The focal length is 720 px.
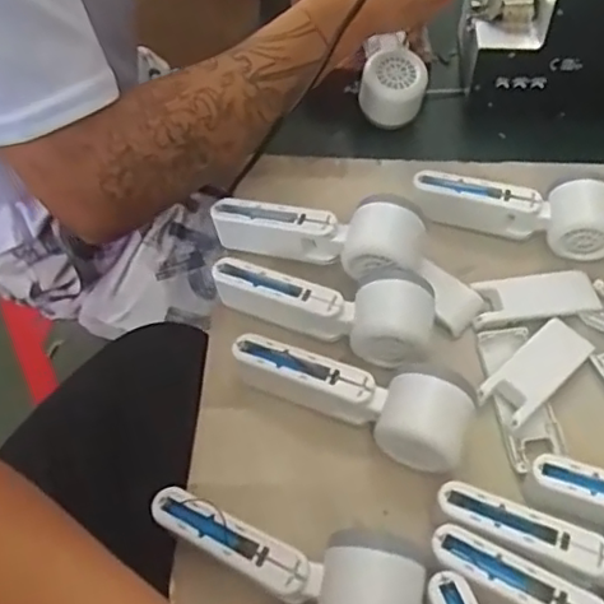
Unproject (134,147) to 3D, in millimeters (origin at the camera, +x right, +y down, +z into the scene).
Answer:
(-120, -111, 511)

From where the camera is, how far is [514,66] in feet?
2.09

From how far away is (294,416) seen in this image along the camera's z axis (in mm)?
523

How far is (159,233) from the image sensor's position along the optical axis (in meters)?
0.80

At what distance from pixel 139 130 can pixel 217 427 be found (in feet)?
0.72

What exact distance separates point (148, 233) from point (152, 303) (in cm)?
7.8

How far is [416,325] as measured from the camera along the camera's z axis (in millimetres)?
514

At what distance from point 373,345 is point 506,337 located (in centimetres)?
10.6

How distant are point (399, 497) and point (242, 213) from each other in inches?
9.52

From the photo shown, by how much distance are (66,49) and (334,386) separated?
0.935 ft

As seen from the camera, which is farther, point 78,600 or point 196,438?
point 196,438

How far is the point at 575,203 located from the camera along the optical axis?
0.56 metres

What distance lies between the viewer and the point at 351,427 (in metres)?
0.51

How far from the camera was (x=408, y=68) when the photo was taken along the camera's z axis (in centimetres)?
62.8

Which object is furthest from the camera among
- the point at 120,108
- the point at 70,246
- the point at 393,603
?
the point at 70,246

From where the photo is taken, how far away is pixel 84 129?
0.50 m

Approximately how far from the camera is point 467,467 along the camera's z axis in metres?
0.49

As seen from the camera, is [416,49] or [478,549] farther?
[416,49]

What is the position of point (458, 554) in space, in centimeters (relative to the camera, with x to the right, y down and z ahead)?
(9.1, 14.7, 43.3)

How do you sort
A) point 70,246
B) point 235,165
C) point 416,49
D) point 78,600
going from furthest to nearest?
1. point 70,246
2. point 416,49
3. point 235,165
4. point 78,600

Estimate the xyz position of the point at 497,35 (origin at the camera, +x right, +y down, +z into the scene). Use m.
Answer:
(0.177, -0.242, 0.628)

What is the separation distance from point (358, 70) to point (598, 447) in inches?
15.10
